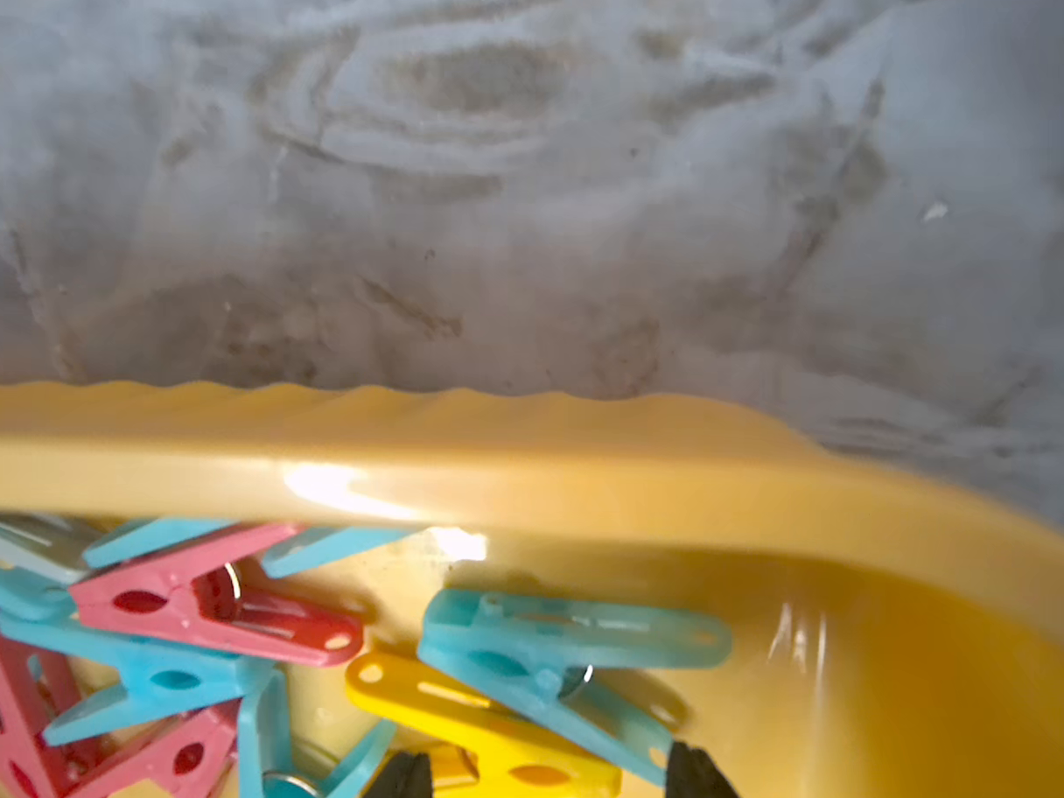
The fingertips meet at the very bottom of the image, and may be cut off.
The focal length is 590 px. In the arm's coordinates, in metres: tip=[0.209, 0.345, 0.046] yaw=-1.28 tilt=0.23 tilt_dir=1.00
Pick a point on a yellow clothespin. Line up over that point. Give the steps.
Yellow clothespin: pixel (505, 749)
Where the gripper would land: (570, 702)
Offset right in the picture ≈ -0.013 m
Offset up in the picture ≈ -0.012 m
Picture right, in the arm's axes = (cos(yaw), sin(yaw)) = (cos(-1.28), sin(-1.28)) = (0.287, -0.958)
Picture up, in the arm's axes = (-sin(yaw), cos(yaw)) = (0.958, 0.287)
Move = offset right × picture right + offset up × picture up = -0.013 × (0.287, -0.958) + (-0.012) × (0.958, 0.287) = (-0.015, 0.009) m
Target = tip + move = (0.209, 0.345) + (-0.015, 0.009) = (0.194, 0.354) m
Length of the move = √((-0.015)² + 0.009²) = 0.017 m
Lined up to begin with (within 0.02 m)? 0.017 < 0.02, so yes
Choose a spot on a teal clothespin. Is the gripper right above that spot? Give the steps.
Teal clothespin: pixel (569, 642)
Where the gripper would land: (570, 702)
Offset right in the picture ≈ 0.000 m
Offset up in the picture ≈ 0.014 m
Picture right, in the arm's axes = (cos(yaw), sin(yaw)) = (cos(-1.28), sin(-1.28)) = (0.287, -0.958)
Picture up, in the arm's axes = (-sin(yaw), cos(yaw)) = (0.958, 0.287)
Move = offset right × picture right + offset up × picture up = 0.000 × (0.287, -0.958) + 0.014 × (0.958, 0.287) = (0.013, 0.004) m
Target = tip + move = (0.209, 0.345) + (0.013, 0.004) = (0.222, 0.349) m
Length of the move = √(0.013² + 0.004²) = 0.014 m
Lined up (within 0.02 m)? 0.014 < 0.02, so yes
